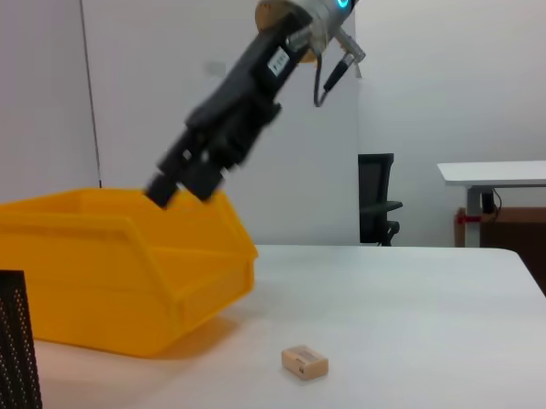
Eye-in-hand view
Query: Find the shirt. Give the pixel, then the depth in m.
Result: Not found.
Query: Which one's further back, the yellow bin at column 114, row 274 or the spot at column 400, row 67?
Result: The spot at column 400, row 67.
